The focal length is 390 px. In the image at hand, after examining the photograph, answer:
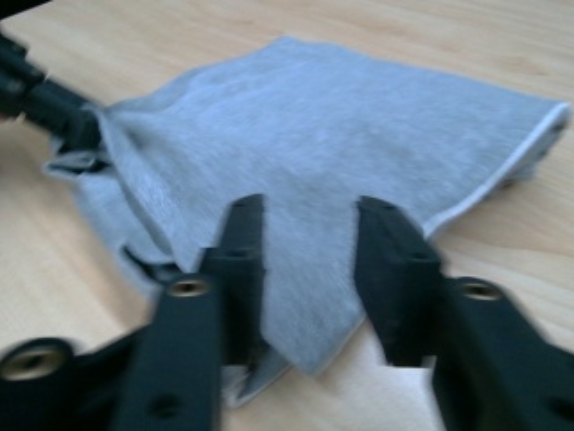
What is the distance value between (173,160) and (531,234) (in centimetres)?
19.8

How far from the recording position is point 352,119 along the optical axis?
0.236 meters

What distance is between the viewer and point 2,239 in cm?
22.2

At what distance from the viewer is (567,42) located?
12.97 inches

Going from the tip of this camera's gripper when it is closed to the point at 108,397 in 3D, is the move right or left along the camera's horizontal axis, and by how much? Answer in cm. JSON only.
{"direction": "left", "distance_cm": 3.4}

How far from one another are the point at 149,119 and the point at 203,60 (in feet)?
0.411

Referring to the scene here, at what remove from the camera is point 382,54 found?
1.092 feet

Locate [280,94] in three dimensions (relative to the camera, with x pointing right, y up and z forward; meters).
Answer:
(-0.004, 0.083, 0.268)

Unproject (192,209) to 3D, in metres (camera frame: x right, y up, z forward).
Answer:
(-0.049, 0.003, 0.202)

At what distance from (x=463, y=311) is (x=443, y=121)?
0.585ft

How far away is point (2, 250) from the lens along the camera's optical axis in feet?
0.712

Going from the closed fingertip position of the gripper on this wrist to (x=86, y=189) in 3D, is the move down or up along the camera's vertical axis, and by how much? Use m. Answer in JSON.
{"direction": "up", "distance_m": 0.022}

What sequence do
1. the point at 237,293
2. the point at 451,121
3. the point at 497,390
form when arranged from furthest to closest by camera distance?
1. the point at 451,121
2. the point at 237,293
3. the point at 497,390

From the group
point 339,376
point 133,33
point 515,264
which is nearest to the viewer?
point 339,376

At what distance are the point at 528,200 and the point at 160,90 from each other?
0.838 feet

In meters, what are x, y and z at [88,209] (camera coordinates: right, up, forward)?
(-0.115, 0.004, 0.223)

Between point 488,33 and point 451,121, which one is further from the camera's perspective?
point 488,33

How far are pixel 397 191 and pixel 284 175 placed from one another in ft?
0.195

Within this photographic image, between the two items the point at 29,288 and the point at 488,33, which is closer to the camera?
the point at 29,288

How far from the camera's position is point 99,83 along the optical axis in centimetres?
32.8

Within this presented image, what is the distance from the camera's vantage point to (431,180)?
19.7cm

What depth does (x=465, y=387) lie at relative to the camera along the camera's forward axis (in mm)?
62

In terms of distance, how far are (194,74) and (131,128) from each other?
0.084 m

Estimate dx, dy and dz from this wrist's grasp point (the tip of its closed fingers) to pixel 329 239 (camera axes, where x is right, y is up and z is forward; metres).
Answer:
(0.013, -0.005, 0.072)

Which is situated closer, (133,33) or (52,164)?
(52,164)

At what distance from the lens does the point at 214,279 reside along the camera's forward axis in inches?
2.88

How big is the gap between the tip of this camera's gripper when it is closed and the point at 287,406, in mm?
84
